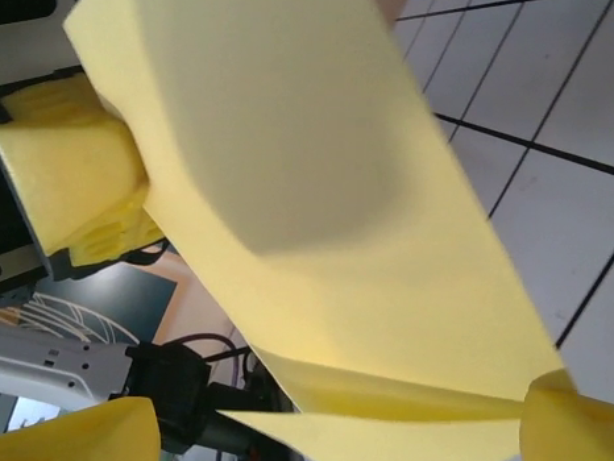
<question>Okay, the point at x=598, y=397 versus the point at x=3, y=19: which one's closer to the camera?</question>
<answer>The point at x=3, y=19</answer>
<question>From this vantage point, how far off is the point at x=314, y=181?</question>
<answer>79 mm</answer>
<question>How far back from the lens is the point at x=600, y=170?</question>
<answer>249 mm</answer>
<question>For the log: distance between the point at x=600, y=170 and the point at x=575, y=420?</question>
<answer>212 mm</answer>
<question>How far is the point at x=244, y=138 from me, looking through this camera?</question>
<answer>83 mm</answer>
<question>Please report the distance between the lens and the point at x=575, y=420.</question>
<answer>75 mm</answer>
